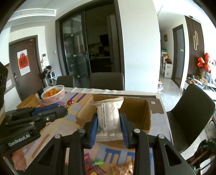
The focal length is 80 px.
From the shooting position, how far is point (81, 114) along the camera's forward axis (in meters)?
0.275

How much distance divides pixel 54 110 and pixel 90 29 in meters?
3.997

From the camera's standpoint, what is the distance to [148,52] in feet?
3.498

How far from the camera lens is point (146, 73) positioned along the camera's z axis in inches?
49.34

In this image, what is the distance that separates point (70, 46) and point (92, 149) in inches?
77.69

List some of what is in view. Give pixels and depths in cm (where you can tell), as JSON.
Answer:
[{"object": "wooden box", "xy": [28, 102]}, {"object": "white snack packet", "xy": [108, 117], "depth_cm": 10.0}, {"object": "dark chair", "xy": [189, 114]}]

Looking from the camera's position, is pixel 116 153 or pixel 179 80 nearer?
pixel 116 153

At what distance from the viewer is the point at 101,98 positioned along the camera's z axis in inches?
13.98

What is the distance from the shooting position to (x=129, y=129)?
2.96 inches

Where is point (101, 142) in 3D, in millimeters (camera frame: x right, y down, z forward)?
(-31, 204, 294)

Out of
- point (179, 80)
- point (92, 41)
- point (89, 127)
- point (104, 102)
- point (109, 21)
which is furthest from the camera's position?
point (92, 41)

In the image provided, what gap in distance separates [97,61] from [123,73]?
2.382 meters

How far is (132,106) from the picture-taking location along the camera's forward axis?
0.324 metres

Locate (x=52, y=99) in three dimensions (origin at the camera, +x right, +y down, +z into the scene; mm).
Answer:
(-478, 57, 578)

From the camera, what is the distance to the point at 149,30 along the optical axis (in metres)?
0.876

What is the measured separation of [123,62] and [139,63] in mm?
251

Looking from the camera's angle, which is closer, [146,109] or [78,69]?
[146,109]

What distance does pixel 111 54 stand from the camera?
1.522m
